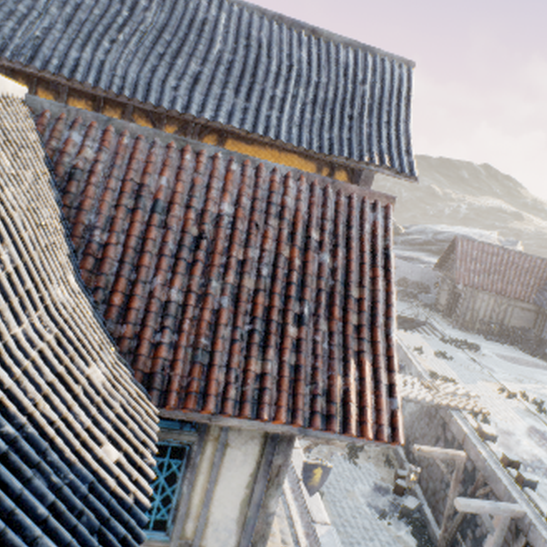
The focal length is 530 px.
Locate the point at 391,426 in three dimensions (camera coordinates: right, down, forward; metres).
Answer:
(1.52, 1.94, 6.69)

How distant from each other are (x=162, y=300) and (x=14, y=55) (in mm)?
6330

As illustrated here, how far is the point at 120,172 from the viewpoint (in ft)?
24.2

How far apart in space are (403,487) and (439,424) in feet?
8.56

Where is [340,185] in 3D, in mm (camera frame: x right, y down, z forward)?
(1073, -1391, 8296)

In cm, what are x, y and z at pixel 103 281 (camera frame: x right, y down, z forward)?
(-201, 10, 659)

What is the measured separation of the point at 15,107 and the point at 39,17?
517 centimetres

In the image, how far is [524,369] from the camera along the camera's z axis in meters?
27.8

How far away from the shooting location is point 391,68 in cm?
1317

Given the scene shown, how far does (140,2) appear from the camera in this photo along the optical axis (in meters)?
11.7

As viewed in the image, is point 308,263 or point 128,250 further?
point 308,263

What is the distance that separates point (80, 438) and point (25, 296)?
50.3 inches

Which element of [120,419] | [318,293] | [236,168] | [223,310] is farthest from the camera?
[236,168]

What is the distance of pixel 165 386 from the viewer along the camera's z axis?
6178mm

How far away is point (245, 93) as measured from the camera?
37.5 feet

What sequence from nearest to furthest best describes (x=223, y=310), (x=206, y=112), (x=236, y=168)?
(x=223, y=310)
(x=236, y=168)
(x=206, y=112)

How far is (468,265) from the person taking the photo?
3566 cm

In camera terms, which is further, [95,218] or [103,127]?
[103,127]

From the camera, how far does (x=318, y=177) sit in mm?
8229

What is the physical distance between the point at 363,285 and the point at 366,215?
1.26 metres

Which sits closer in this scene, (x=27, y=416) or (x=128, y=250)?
(x=27, y=416)

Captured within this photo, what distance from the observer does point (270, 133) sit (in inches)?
426

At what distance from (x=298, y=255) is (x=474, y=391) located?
16.9 metres
